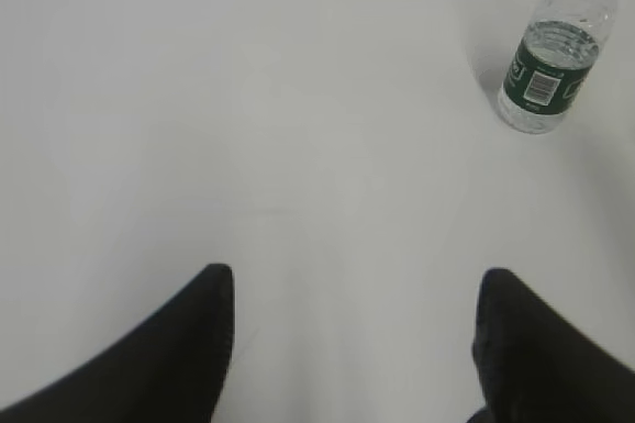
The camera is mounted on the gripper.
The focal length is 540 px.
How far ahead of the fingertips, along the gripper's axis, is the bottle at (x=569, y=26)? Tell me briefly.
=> 30.8 cm forward.
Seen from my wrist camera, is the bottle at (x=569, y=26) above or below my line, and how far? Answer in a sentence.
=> You need 1.3 cm up.
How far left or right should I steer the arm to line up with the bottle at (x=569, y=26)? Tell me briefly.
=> About 15.7 cm to the right, I think.
